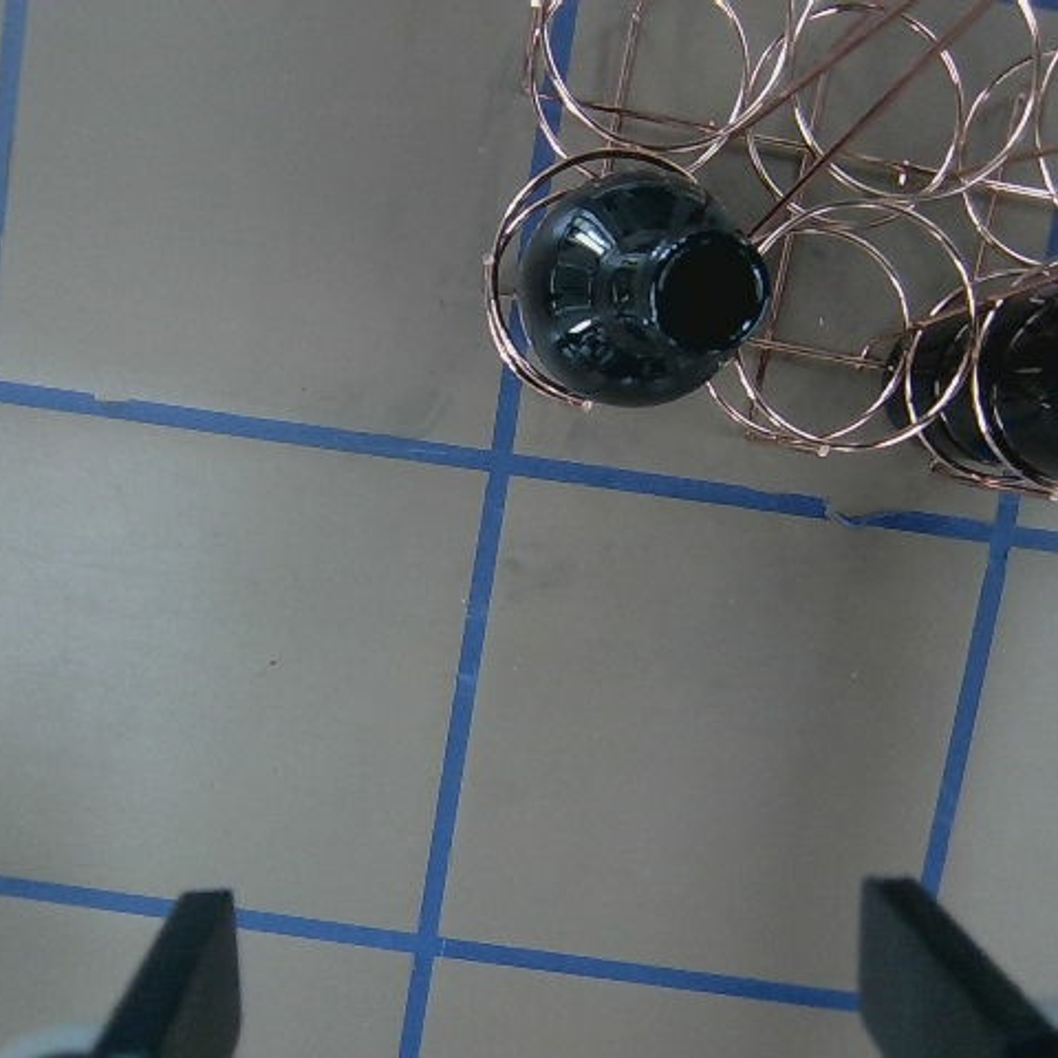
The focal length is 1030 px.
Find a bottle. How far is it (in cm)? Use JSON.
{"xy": [644, 287], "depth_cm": 22.2}
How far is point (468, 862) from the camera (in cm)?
49.7
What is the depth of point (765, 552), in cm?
48.0
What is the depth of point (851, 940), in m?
0.500
